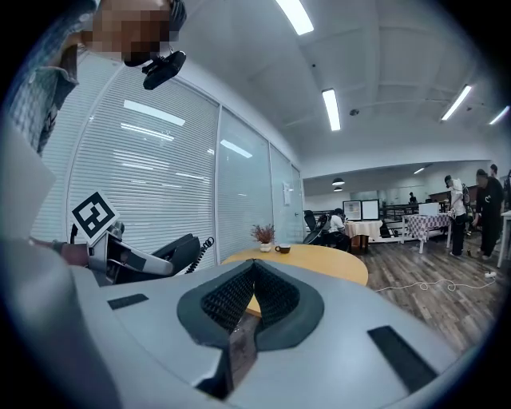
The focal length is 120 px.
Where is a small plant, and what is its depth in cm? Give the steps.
Position in the image: (263, 235)
Endpoints: (251, 234), (274, 234)
Apparent size = 274 - 251 = 23 px
Actual size ≈ 21.4 cm
Depth = focal length · actual size / apparent size = 120 · 21.4 / 23 = 111.7 cm
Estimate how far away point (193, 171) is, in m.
0.922
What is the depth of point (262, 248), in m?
1.052
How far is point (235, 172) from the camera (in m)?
1.306
